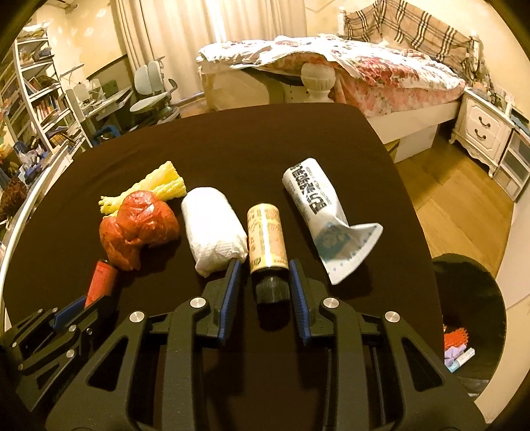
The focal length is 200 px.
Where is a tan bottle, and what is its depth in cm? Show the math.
Location: (269, 265)
Endpoints: (249, 254), (285, 251)
Size in the image = √((285 − 249)² + (254 − 251)²) = 36 px
Physical size ≈ 2.1 cm
Distance = focal length × physical size ÷ size in the image = 200 × 2.1 ÷ 36 = 11.7 cm
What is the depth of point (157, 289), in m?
0.132
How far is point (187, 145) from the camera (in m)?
0.264
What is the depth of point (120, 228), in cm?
13.0
